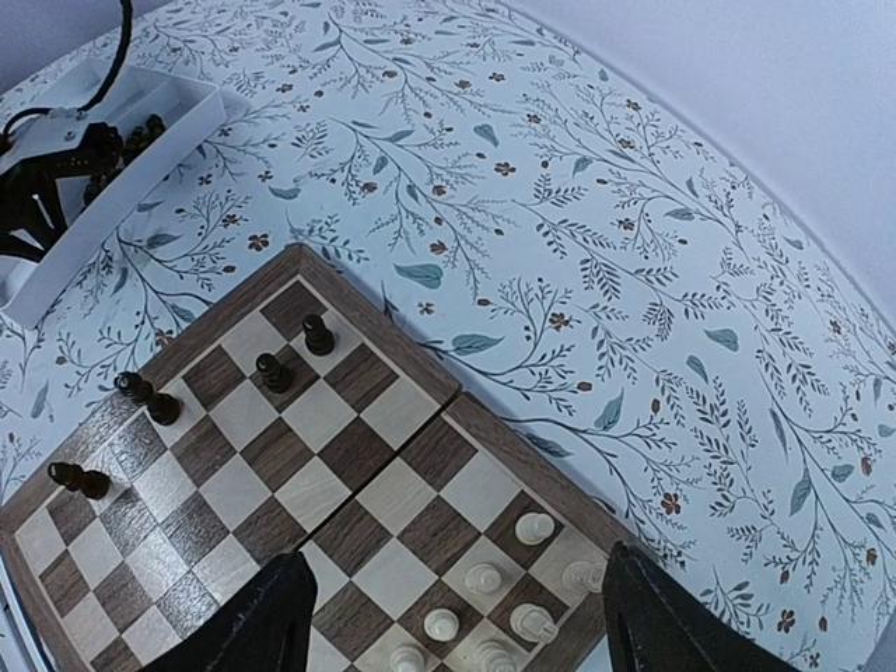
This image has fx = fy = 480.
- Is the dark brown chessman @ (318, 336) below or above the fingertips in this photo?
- above
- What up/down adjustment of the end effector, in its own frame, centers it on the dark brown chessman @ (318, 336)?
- down 2.0 centimeters
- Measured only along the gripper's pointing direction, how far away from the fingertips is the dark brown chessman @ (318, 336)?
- 16.1 centimeters
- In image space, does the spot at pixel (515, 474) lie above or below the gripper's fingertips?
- above
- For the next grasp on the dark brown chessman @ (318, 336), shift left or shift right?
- left
